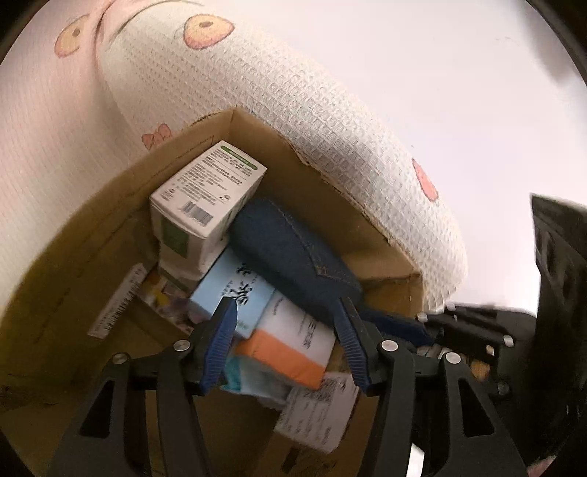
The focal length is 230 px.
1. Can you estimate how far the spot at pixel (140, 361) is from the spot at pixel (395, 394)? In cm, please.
9.6 cm
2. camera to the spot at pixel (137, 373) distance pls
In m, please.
0.060 m
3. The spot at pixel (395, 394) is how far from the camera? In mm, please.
52 mm
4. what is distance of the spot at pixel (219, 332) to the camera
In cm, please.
9.4 cm
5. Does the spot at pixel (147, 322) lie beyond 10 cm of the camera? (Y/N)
Y
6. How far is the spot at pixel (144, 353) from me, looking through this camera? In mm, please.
193 mm
